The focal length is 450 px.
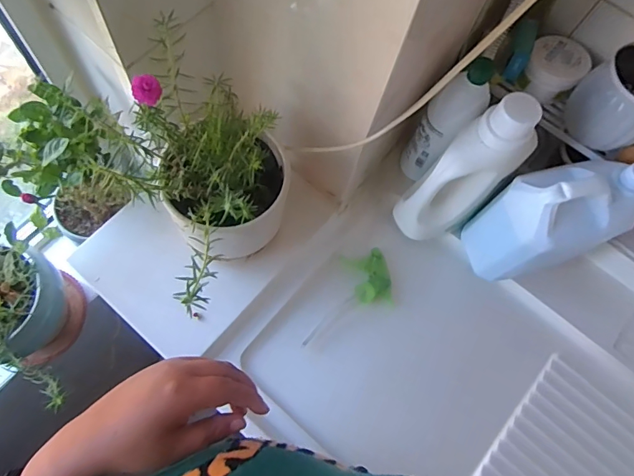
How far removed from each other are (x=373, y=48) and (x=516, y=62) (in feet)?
1.02

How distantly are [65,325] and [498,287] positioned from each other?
743mm

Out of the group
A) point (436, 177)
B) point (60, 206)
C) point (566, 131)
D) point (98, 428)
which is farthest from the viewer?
point (60, 206)

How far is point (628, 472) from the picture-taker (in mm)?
672

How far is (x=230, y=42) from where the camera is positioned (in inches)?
23.62

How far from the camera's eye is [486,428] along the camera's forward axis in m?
0.65

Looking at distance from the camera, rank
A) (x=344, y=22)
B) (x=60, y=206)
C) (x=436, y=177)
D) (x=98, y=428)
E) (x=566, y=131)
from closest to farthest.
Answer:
(x=98, y=428) < (x=344, y=22) < (x=436, y=177) < (x=566, y=131) < (x=60, y=206)

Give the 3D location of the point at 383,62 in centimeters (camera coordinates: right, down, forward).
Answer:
(6.3, -17.0, 44.9)

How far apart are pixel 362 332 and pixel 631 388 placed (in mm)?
407

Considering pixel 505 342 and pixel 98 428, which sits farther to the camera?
pixel 505 342

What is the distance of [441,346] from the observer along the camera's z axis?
68.4 cm

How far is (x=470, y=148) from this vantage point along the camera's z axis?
1.830 ft

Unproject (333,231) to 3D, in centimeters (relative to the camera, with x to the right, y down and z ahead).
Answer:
(2.4, -0.9, 71.2)

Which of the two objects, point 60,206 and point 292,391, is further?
point 60,206

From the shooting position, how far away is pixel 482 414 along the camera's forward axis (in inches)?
25.93

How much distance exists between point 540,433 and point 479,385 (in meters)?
0.10

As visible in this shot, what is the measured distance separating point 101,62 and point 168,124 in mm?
180

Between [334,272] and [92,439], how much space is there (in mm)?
433

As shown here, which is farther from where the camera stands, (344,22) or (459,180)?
(459,180)

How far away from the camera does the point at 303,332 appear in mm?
657

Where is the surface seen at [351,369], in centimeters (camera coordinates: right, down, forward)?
(4.8, 19.1, 65.5)

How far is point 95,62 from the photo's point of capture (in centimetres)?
57.6

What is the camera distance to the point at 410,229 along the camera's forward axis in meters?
0.68
